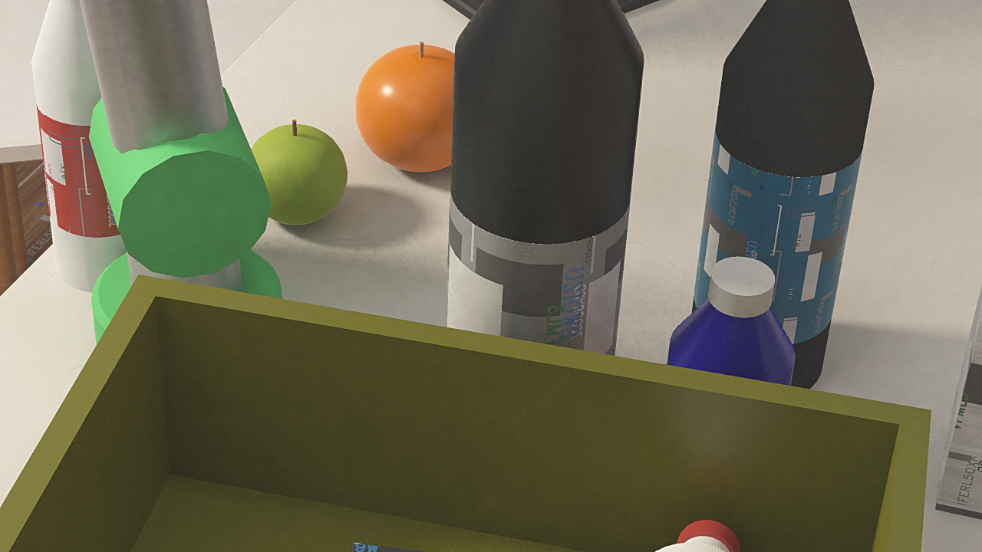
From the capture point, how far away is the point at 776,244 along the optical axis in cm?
103.4

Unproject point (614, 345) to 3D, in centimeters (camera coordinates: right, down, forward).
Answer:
(6.3, 3.5, 102.7)

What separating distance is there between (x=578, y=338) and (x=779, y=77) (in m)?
0.161

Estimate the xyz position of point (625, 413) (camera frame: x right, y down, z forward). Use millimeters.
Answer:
(63, 64, 941)

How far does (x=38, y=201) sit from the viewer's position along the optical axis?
269.2 cm

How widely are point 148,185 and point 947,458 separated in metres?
0.424

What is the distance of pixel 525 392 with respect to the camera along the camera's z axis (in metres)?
0.947

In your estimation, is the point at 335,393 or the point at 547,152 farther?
the point at 335,393

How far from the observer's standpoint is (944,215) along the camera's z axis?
1.245 meters

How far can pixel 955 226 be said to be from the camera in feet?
4.054

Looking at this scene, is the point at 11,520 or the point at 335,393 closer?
the point at 11,520

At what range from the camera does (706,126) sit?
4.305 ft

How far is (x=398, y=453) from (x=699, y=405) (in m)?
0.156

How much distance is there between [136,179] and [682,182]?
39.5 centimetres

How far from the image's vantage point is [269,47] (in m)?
1.368

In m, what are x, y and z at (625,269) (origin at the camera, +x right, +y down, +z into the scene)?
(0.079, -0.004, 1.189)

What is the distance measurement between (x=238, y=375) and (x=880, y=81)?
1.881 ft

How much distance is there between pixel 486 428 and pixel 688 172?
35.7 centimetres

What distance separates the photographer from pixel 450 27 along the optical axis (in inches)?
55.06

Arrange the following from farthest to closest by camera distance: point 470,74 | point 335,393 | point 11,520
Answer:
1. point 335,393
2. point 470,74
3. point 11,520

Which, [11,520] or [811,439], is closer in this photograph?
[11,520]

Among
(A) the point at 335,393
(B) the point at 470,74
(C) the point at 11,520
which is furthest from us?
(A) the point at 335,393

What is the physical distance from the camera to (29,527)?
84.5 cm
